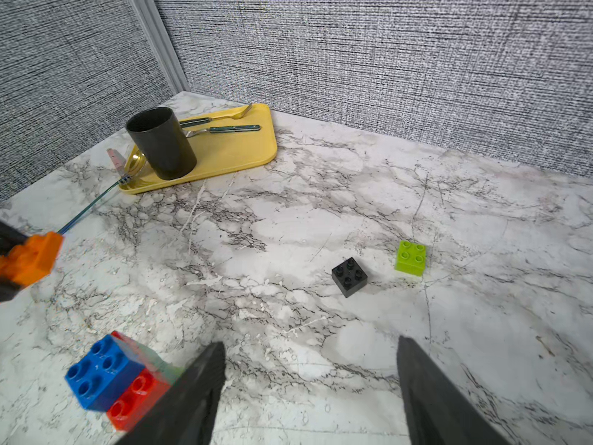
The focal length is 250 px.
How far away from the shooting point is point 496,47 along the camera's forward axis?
13.53 inches

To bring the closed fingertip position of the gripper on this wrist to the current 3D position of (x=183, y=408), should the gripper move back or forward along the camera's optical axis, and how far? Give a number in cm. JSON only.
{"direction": "back", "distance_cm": 2.5}

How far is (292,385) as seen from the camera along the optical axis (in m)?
0.258

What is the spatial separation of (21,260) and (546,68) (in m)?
0.606

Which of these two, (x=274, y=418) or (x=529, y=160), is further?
(x=529, y=160)

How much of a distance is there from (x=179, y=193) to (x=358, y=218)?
327 millimetres

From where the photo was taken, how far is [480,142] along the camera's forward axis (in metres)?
0.428

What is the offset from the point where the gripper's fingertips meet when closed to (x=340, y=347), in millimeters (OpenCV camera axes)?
(43, 78, 175)

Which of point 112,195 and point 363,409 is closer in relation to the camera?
point 363,409

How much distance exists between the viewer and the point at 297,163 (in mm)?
476

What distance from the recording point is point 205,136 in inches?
22.66

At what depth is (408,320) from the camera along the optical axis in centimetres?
27.6

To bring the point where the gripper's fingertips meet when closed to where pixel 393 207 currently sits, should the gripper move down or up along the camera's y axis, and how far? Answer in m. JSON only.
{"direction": "up", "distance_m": 0.070}

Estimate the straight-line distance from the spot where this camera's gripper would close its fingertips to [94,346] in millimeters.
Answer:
181

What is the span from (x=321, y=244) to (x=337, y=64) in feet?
1.164

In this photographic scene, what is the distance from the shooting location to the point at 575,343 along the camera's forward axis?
23.7cm

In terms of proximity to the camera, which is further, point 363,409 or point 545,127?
point 545,127

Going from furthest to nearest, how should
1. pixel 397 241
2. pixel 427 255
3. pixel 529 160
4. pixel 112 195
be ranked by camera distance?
pixel 112 195 → pixel 529 160 → pixel 397 241 → pixel 427 255

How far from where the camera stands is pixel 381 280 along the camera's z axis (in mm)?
309

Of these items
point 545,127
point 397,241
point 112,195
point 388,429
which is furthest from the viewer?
point 112,195

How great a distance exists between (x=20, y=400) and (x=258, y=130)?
1.663 ft

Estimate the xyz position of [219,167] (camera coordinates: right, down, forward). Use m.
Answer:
(-0.149, -0.102, 0.497)

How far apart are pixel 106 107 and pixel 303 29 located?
1.821ft

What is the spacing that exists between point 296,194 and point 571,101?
42.3 centimetres

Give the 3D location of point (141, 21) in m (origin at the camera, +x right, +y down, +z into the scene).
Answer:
(-0.411, -0.499, 0.672)

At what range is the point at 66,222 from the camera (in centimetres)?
46.6

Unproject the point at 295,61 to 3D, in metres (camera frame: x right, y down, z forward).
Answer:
(0.001, -0.327, 0.535)
